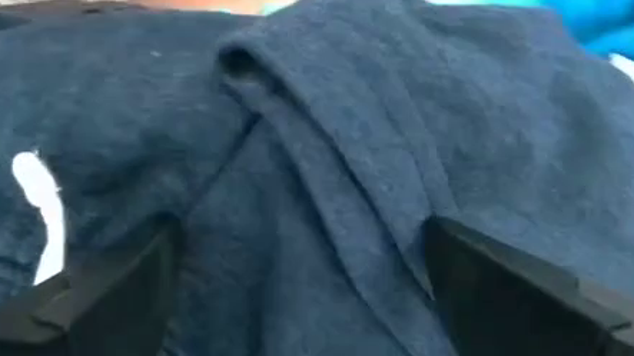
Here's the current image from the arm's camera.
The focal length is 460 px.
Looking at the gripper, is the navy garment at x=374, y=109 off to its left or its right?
right
